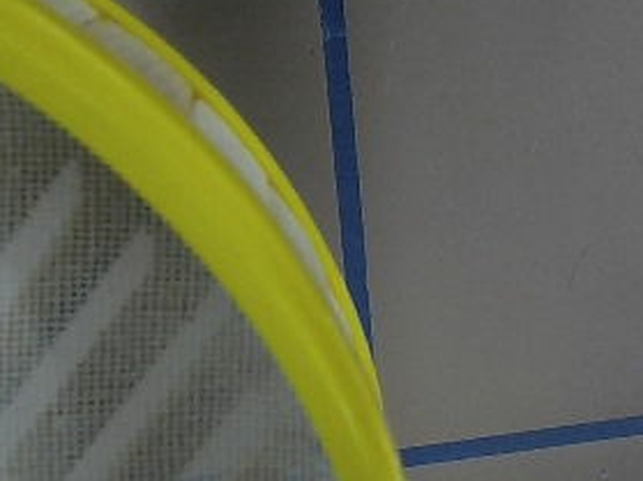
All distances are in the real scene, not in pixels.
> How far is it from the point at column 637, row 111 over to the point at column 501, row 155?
about 6.2 centimetres
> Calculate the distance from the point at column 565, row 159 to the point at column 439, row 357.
about 10.5 centimetres
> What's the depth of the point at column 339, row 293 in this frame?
about 16.6 centimetres
